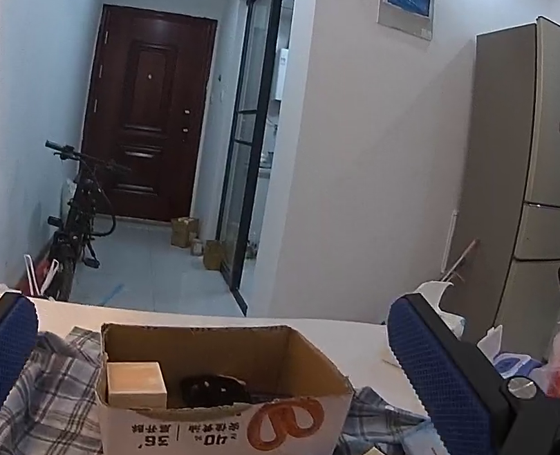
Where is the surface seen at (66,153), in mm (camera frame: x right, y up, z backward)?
(-1093, 363, -1963)

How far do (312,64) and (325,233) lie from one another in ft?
2.404

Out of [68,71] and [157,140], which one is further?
[157,140]

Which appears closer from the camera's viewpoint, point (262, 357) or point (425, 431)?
point (425, 431)

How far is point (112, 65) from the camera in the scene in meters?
3.766

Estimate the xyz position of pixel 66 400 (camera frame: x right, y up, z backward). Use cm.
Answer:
(-21.9, -19.5, -39.1)

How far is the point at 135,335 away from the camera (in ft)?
1.317

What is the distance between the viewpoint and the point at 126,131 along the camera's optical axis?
13.031 feet

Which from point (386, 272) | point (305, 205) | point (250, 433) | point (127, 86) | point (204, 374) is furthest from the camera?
point (127, 86)

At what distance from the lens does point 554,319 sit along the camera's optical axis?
6.189 ft

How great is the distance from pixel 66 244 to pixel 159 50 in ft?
8.774

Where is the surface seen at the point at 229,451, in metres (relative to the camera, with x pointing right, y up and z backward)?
(-0.036, -0.191, -0.324)

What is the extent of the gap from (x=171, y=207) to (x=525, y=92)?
351.1 centimetres

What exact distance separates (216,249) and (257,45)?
1.582m

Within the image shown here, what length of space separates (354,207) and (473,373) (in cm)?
185.3

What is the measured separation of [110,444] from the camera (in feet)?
0.928

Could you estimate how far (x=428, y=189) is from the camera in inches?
79.59

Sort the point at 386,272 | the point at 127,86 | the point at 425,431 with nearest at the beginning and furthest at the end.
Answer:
the point at 425,431 → the point at 386,272 → the point at 127,86

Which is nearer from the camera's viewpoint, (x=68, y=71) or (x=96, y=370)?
(x=96, y=370)

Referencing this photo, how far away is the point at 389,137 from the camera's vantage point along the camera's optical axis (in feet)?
6.190

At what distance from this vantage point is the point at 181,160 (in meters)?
4.220

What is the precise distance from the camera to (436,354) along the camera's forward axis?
9.2 cm

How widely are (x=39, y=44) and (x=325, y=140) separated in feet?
5.042
